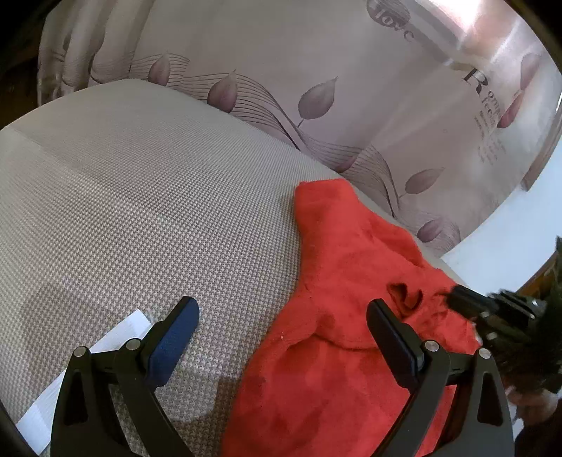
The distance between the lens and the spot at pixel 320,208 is 207 mm.
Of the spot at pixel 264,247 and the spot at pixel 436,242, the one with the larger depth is the spot at pixel 436,242.
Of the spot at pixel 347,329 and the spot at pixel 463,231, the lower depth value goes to the spot at pixel 347,329.
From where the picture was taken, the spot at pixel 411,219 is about 405 mm away.
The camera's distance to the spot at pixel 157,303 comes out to 99 mm.
